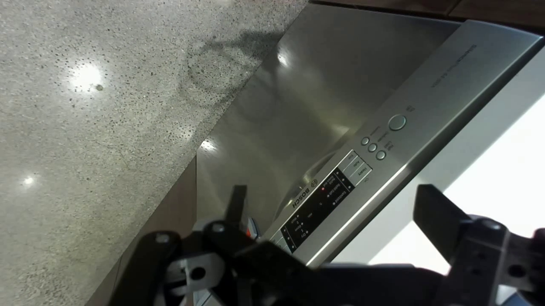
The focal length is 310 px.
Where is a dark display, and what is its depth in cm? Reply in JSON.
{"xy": [335, 187], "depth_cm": 39.6}
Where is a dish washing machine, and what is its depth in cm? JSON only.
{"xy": [371, 83], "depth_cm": 47.5}
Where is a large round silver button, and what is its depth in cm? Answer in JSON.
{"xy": [398, 121], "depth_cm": 37.2}
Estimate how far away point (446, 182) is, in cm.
30.9
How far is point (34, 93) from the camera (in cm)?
94.7
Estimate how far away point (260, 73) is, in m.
0.97
